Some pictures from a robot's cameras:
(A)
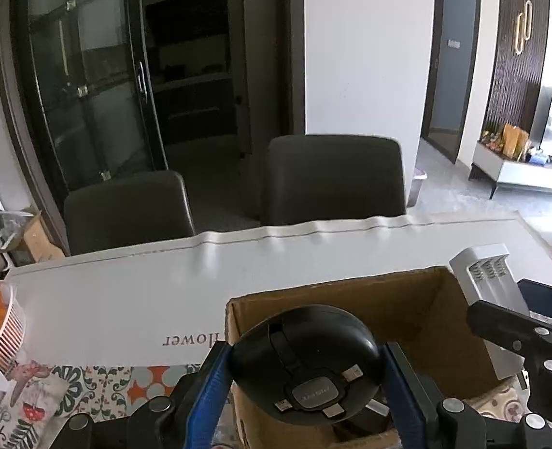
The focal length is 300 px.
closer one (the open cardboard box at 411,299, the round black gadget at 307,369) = round black gadget
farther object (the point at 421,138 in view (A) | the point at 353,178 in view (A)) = point at 421,138 in view (A)
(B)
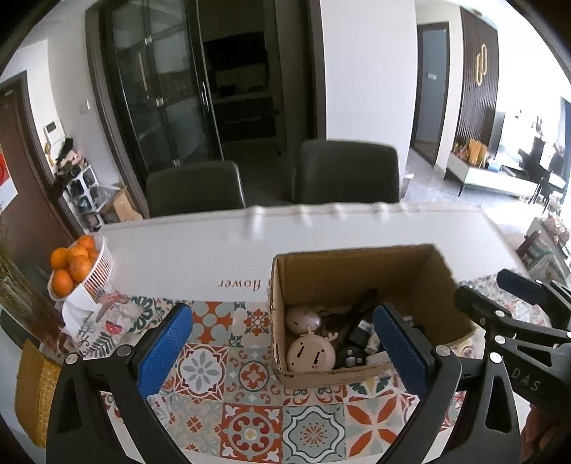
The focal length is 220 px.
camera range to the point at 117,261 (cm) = 51.0
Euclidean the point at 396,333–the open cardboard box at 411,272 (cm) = 26.9
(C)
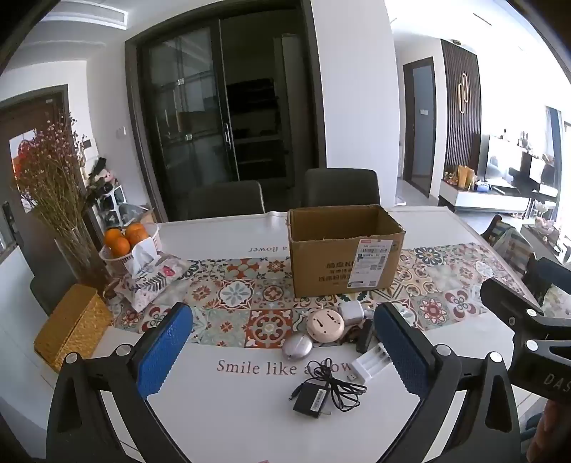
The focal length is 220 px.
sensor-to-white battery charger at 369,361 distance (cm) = 32.9
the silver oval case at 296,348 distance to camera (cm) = 35.0
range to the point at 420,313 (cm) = 39.8
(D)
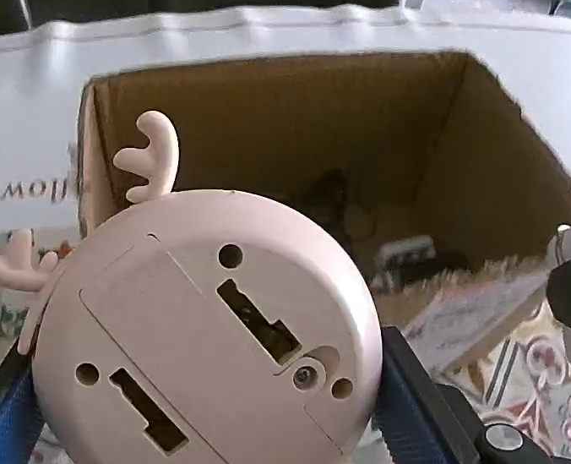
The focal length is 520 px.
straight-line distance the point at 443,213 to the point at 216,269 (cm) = 30.8
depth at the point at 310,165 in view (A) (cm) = 74.7
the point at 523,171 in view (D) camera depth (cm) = 27.6
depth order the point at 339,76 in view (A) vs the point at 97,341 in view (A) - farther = point at 339,76 in view (A)
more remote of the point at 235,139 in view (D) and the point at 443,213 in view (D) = point at 443,213 in view (D)
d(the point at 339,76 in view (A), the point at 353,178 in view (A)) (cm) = 71.3
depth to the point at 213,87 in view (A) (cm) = 293.1
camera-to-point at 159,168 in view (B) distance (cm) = 150.8
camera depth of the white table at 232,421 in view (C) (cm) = 26.0
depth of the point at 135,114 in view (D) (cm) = 27.1
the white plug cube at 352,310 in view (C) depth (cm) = 40.8
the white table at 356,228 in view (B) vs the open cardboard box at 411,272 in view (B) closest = open cardboard box
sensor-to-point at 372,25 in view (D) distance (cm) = 58.8
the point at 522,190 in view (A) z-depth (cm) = 223.9
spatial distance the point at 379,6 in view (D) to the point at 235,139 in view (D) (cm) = 56.4
